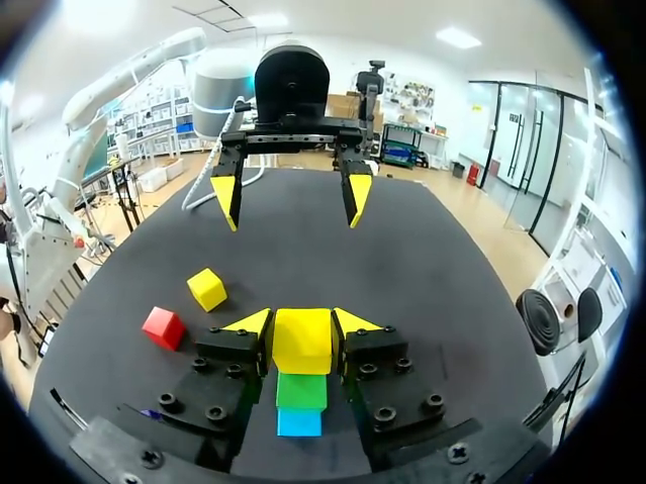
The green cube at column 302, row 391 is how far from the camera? 0.10 m
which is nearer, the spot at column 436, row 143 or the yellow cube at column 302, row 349 the yellow cube at column 302, row 349
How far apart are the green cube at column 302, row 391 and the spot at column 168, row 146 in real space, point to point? 5.20 m
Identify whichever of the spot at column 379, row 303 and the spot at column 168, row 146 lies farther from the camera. the spot at column 168, row 146
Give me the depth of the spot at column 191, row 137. 3.52 m
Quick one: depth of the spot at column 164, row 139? 3.35 m
